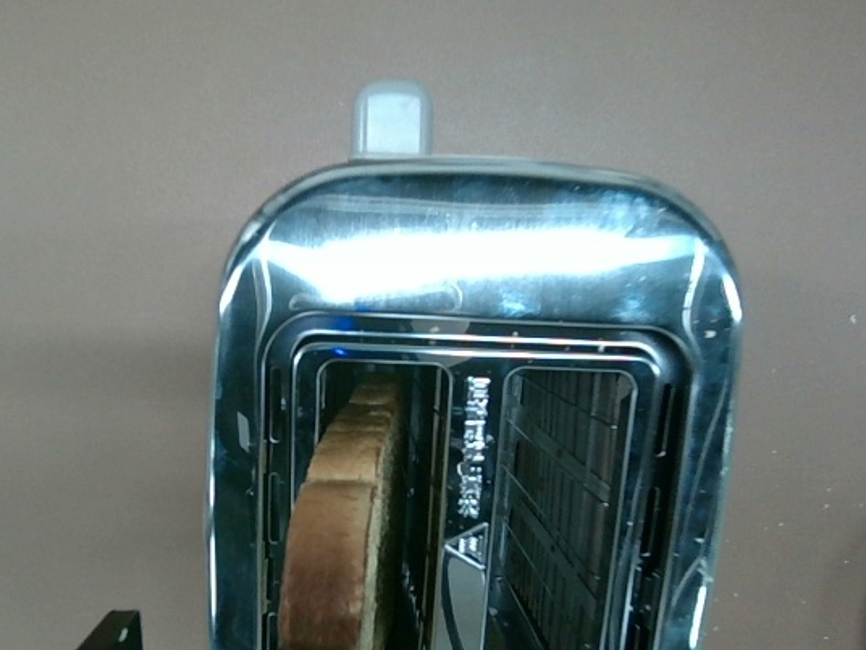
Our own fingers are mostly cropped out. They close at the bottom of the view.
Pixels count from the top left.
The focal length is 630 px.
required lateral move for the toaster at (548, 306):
right
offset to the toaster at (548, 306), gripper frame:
right 0.063 m, up 0.084 m and forward 0.013 m
